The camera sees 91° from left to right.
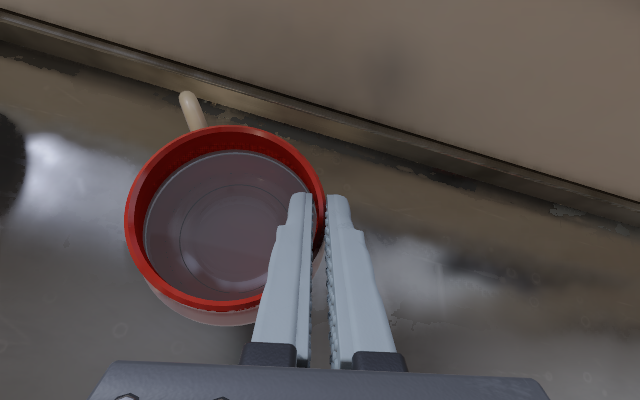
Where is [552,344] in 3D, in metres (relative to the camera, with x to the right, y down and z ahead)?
(0.205, 0.128, 0.277)

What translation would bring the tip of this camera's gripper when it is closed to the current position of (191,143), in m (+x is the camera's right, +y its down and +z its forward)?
(-0.065, -0.033, -0.008)

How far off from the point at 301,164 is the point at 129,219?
0.083 metres

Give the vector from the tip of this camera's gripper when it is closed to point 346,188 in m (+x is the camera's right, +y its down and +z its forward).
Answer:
(0.025, -0.015, 0.124)

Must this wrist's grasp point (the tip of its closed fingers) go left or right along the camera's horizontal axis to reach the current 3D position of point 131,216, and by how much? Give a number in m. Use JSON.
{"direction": "left", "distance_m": 0.082}

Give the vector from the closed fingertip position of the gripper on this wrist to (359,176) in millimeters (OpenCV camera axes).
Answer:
(38, -27, 131)

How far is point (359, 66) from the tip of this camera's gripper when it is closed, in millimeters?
127

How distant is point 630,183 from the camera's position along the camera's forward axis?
11.55 inches

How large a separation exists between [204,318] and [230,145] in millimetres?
93

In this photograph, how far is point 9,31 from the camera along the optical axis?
264mm

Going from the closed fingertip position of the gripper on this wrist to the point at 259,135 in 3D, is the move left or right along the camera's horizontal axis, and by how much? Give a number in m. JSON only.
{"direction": "left", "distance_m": 0.031}

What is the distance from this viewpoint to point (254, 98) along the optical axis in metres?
0.278

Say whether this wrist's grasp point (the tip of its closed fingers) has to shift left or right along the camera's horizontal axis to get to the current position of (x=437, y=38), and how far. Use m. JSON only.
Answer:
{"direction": "right", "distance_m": 0.076}

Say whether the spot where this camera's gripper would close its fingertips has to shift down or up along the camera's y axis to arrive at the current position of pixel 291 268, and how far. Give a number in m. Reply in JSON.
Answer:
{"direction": "down", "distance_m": 0.018}

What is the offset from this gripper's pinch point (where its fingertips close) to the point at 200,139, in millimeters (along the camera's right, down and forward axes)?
(-61, -35, -7)

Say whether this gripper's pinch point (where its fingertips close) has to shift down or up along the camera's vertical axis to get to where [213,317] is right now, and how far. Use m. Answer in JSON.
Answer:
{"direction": "down", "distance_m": 0.051}

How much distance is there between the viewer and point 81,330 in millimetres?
215

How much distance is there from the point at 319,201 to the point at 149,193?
8.6cm

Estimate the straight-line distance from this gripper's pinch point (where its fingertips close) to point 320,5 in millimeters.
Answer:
130

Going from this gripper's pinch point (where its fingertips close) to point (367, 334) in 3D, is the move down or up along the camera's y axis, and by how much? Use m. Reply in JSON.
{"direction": "down", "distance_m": 0.030}
